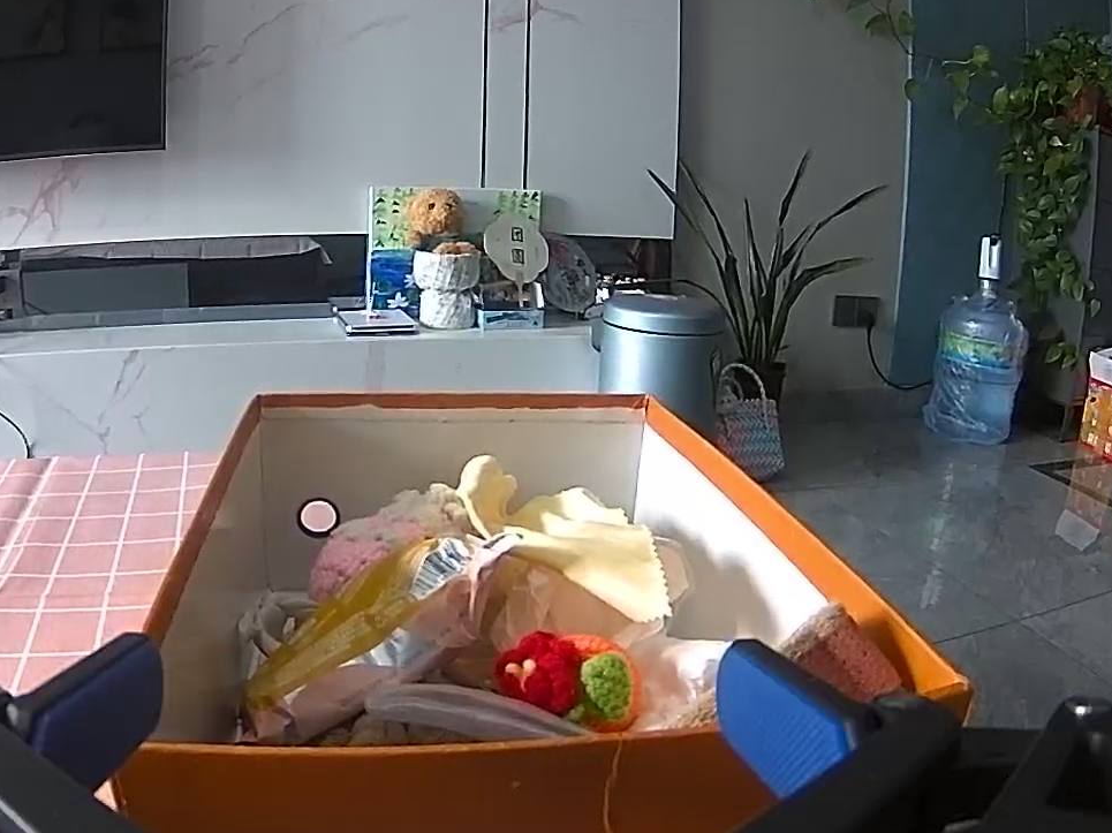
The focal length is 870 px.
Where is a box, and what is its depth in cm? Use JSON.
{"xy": [638, 799], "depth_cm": 18.2}
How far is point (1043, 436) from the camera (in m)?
2.170
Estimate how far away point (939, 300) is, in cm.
221.0
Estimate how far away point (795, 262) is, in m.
1.907
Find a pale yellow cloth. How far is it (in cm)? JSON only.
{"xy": [568, 534], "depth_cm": 33.3}
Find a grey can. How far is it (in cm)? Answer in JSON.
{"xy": [658, 341], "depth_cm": 156.3}
